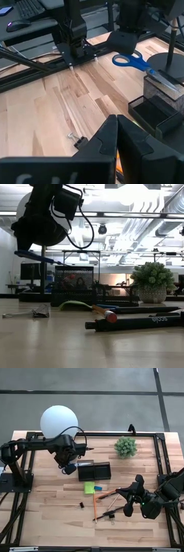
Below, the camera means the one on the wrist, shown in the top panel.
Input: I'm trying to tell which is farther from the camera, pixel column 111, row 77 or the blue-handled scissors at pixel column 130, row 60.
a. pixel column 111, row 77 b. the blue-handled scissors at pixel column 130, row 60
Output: a.
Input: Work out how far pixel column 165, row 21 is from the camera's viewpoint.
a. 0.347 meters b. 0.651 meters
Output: a.
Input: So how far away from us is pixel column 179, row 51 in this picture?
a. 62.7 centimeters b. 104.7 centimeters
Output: a.
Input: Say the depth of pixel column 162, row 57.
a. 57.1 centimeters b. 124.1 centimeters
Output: a.
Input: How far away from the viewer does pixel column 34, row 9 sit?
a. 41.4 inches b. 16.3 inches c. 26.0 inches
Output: a.
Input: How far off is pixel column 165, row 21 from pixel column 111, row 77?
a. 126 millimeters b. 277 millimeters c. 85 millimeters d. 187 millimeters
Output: b.
